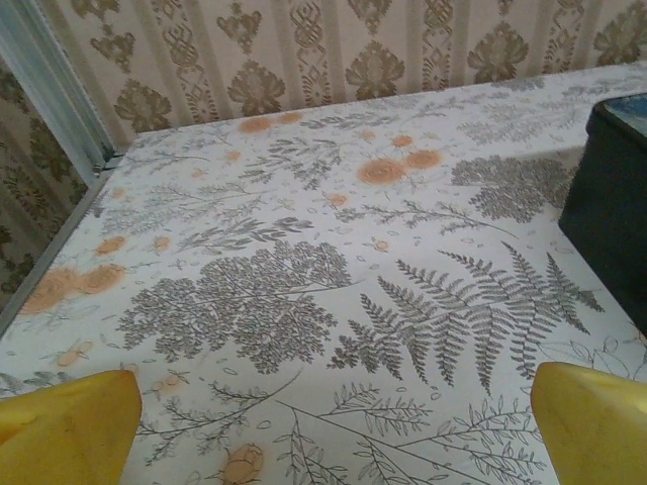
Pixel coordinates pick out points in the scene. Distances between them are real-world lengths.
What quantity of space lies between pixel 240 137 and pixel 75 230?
7.39 inches

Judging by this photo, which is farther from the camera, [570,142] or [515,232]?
[570,142]

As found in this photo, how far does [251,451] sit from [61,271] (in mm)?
224

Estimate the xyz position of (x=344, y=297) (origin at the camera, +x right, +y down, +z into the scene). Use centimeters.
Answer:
(1.1, 3.5, 25.1)

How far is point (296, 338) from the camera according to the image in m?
0.23

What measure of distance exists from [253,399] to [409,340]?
9.2 centimetres

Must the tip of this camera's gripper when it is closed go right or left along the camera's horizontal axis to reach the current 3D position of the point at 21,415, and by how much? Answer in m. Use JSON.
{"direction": "left", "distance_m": 0.058}

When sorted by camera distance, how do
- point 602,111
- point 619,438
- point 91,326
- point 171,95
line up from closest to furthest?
point 619,438, point 602,111, point 91,326, point 171,95

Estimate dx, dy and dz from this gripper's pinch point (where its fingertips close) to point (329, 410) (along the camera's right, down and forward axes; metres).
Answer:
(-0.001, 0.051, 0.105)

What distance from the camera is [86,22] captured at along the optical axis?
0.41 metres

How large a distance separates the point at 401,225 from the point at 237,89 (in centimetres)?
29.3

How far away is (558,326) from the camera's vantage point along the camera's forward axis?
216mm

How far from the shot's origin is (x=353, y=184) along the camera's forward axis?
340 millimetres

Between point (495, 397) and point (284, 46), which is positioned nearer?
point (495, 397)

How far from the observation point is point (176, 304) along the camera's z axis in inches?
10.47

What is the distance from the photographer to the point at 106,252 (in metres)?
0.32

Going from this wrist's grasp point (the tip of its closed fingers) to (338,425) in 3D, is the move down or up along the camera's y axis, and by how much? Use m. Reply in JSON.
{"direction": "down", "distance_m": 0.056}

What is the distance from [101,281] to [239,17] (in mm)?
306

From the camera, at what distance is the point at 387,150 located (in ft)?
1.23

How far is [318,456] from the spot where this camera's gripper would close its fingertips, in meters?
0.11

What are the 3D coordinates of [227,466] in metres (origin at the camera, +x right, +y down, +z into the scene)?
(-0.047, 0.106, 0.186)

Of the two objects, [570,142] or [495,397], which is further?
[570,142]

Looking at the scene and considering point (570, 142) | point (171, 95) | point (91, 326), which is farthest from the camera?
point (171, 95)

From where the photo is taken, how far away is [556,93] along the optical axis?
0.41m

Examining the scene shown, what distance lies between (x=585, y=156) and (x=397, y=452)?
0.20 metres

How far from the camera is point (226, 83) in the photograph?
0.46 meters

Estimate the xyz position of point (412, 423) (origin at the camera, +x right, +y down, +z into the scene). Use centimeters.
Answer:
(4.1, 8.7, 18.9)
